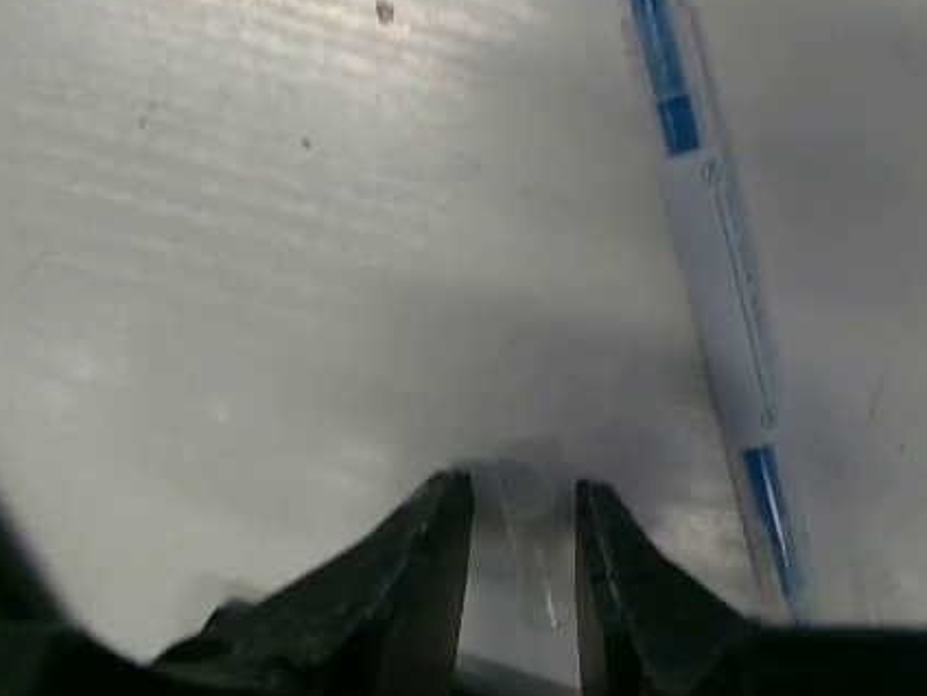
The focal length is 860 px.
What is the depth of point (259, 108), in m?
0.131
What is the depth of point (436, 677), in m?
0.125
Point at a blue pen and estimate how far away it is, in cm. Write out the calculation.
Position in the image: (713, 259)
Endpoints: (676, 250), (746, 233)
Size in pixels = sqrt((746 - 676)^2 + (250 - 233)^2) = 72 px
Real size ≈ 1.1 cm
Distance = focal length * real size / size in pixels = 860 * 1.1 / 72 = 13.1 cm
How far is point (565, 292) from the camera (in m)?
0.140
